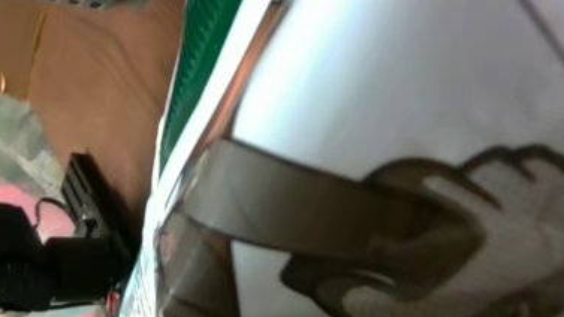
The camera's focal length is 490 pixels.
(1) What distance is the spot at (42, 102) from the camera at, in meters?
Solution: 0.789 m
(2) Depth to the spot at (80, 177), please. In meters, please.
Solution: 0.571 m
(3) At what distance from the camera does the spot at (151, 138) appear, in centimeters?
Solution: 49.0 cm
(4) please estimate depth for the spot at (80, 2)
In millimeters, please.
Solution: 491 mm
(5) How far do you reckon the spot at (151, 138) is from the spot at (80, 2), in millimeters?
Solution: 162 mm
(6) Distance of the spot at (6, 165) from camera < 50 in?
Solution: yes
